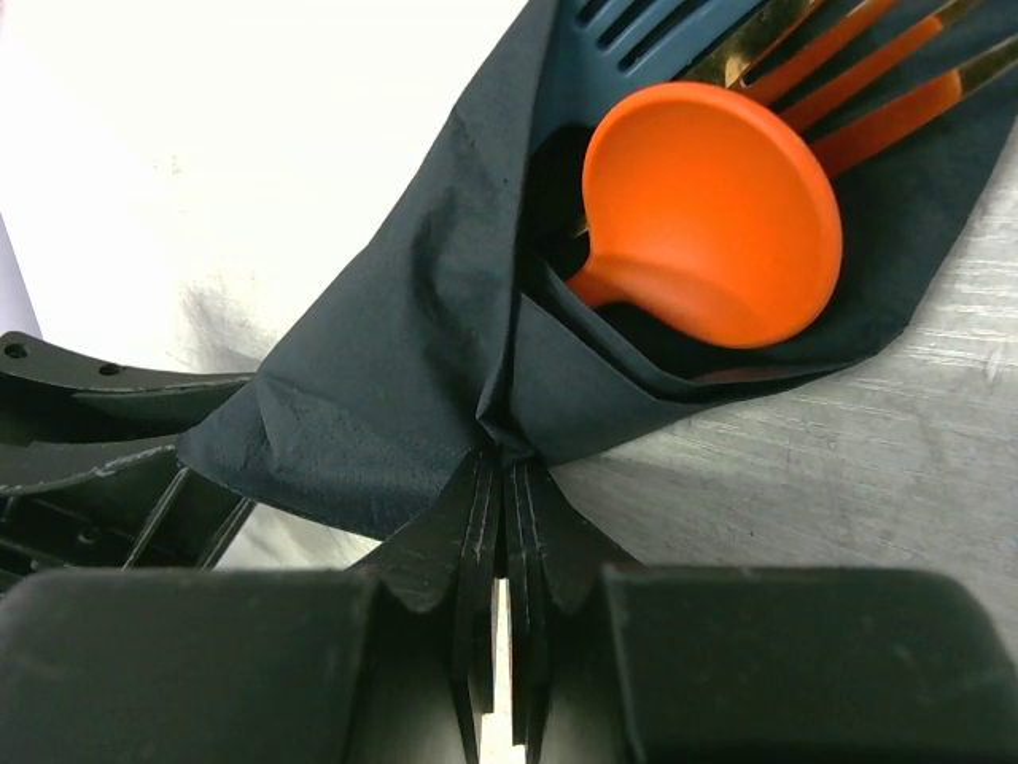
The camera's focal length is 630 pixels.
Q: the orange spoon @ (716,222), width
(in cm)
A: The true width of the orange spoon @ (716,222) is 3.8 centimeters.
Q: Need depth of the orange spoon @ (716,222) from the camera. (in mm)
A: The orange spoon @ (716,222) is at a depth of 86 millimeters.
